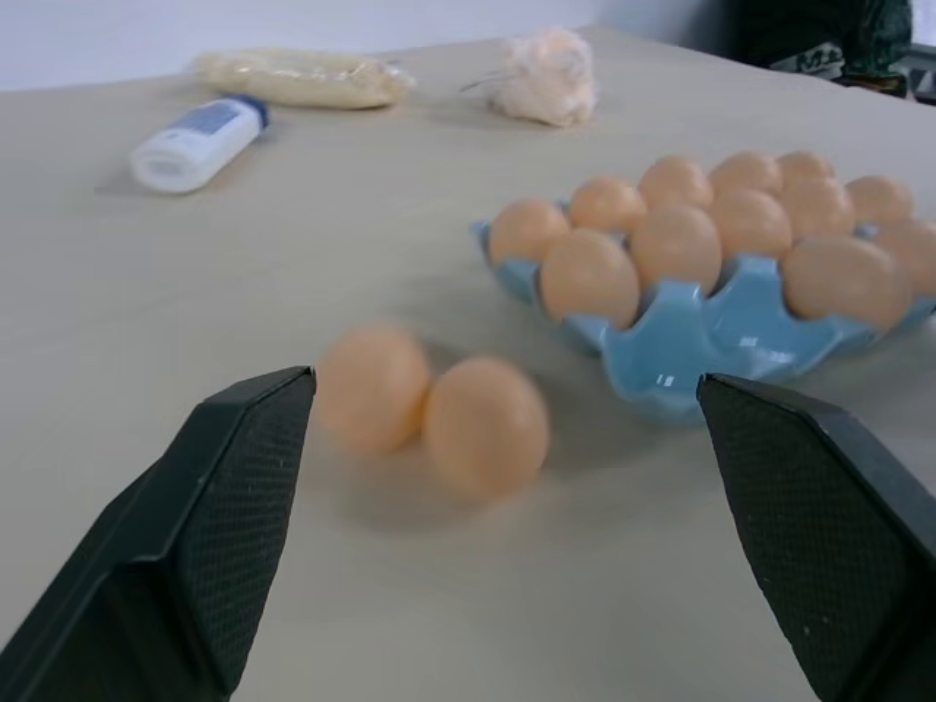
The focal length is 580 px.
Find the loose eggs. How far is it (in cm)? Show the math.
Position in the image: (487, 424)
Endpoints: (485, 357), (485, 500)
Size in pixels = 500 - 357 = 143 px
Actual size ~ 4.3 cm
Distance from the camera = focal length * actual size / size in pixels = 580 * 4.3 / 143 = 17.4 cm
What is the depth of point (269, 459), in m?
0.081
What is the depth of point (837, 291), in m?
0.223
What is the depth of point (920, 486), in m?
0.064
